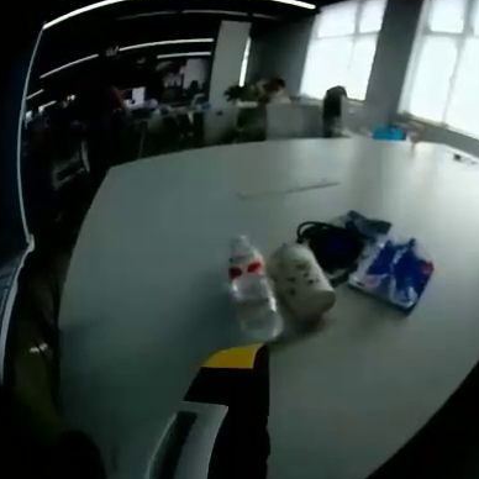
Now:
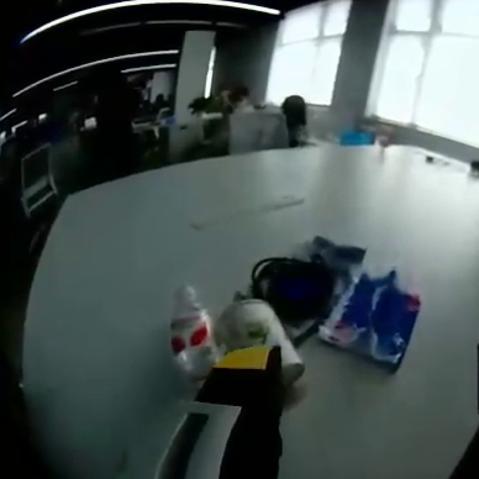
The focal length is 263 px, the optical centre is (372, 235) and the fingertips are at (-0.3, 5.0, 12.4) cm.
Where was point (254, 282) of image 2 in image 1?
[299, 237]
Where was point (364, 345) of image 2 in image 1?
[384, 291]
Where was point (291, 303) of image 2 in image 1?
[328, 256]
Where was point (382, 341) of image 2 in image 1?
[399, 290]
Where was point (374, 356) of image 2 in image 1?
[392, 300]
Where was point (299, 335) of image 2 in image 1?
[332, 278]
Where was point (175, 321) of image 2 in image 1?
[233, 257]
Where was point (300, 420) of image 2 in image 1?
[326, 342]
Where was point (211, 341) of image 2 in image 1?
[264, 271]
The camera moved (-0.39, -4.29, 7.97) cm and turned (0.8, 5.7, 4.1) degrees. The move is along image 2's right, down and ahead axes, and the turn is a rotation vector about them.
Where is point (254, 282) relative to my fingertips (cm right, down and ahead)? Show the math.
Match in image 1: (299, 237)
Lens distortion: too large to triangulate
Depth ≈ 31.7 cm
Right of the camera ≈ -15.6 cm
Down from the camera ≈ 6.1 cm
Offset = (right, down, depth) − fingertips = (-15.6, 6.1, 31.7) − (-0.3, 5.0, 12.4) = (-15.3, 1.1, 19.3) cm
Between the fingers? no
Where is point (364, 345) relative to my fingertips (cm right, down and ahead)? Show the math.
Match in image 1: (384, 291)
Lens distortion: too large to triangulate
Depth ≈ 28.0 cm
Right of the camera ≈ -1.0 cm
Down from the camera ≈ 12.4 cm
Offset = (right, down, depth) − fingertips = (-1.0, 12.4, 28.0) − (-0.3, 5.0, 12.4) = (-0.7, 7.4, 15.6) cm
Between the fingers? no
